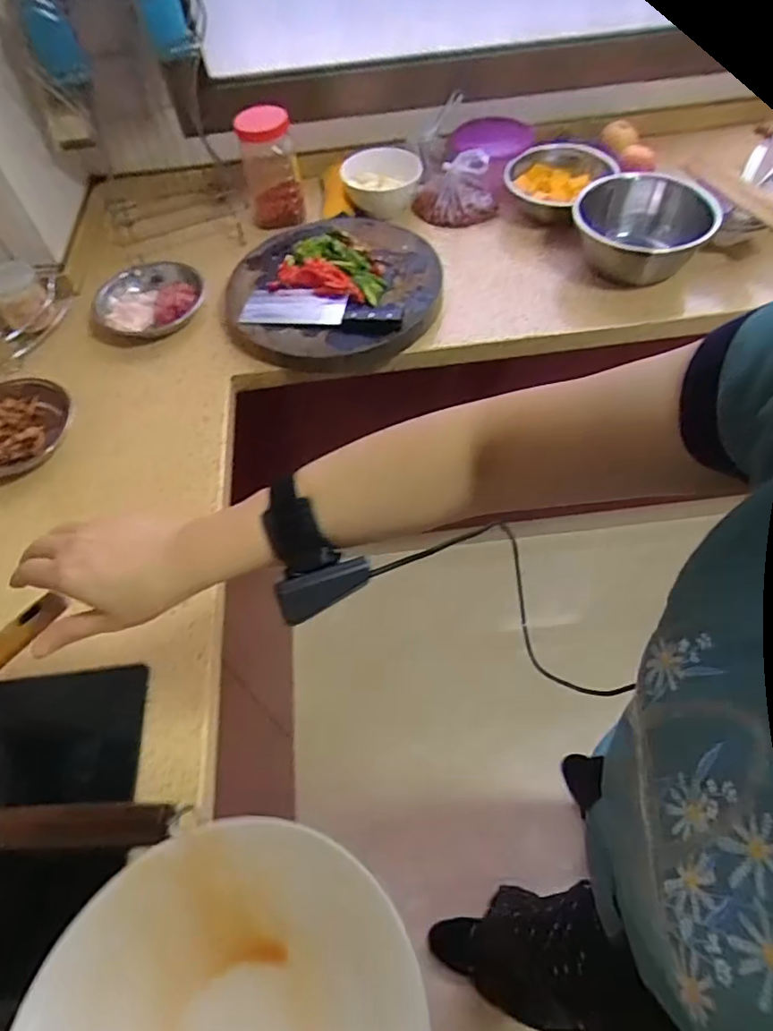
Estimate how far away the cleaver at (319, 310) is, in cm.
101.8
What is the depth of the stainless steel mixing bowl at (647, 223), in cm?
106.7
